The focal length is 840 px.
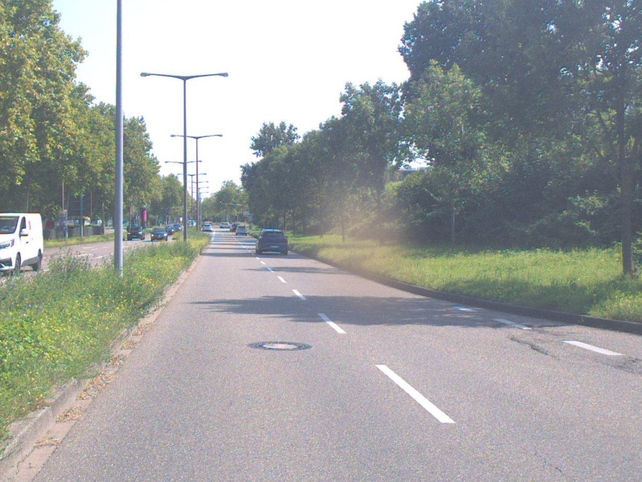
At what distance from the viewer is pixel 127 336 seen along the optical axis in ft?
34.2

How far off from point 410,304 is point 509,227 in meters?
17.7

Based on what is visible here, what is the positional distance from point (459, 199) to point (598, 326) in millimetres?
26973

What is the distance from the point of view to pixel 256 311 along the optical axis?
15.7 meters

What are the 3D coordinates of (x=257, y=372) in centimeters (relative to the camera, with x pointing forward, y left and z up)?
(899, 68, -133)

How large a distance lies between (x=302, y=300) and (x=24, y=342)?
11.0m

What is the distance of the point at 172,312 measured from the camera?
15232mm

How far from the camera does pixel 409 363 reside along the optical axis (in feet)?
33.0

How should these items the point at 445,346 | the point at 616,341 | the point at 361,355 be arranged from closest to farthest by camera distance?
the point at 361,355 → the point at 445,346 → the point at 616,341

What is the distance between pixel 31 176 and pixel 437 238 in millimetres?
32708

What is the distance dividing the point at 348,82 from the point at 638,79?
104ft

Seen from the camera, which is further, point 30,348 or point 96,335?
point 96,335

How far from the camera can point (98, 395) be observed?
7503 mm

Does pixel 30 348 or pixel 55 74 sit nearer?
pixel 30 348

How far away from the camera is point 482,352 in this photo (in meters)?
11.1

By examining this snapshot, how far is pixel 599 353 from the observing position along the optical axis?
1123 centimetres

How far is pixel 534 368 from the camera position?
9793 millimetres

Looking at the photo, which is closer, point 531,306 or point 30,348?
point 30,348

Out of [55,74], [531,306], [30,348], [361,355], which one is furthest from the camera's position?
[55,74]

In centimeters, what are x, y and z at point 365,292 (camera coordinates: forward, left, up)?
(2126, -110, -122)

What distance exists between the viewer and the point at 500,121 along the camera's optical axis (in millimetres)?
20586

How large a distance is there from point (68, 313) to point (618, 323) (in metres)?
9.02

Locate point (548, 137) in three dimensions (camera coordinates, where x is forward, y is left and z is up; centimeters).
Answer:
(1966, -519, 225)
